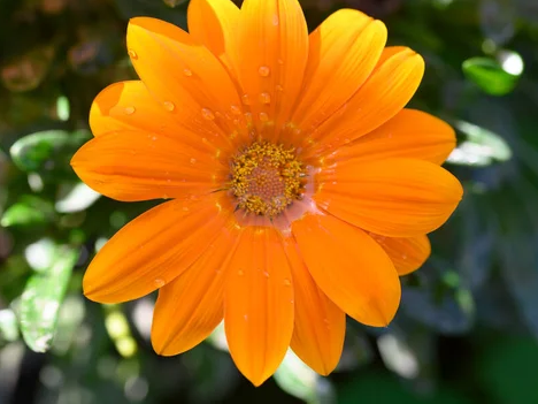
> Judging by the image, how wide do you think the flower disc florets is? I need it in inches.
The real-world width of the flower disc florets is close to 0.6 in.
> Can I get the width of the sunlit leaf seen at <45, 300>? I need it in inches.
Edge to edge, the sunlit leaf seen at <45, 300> spans 0.3 in.
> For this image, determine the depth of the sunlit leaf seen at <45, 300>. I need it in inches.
In camera coordinates, the sunlit leaf seen at <45, 300> has a depth of 9.5 in.
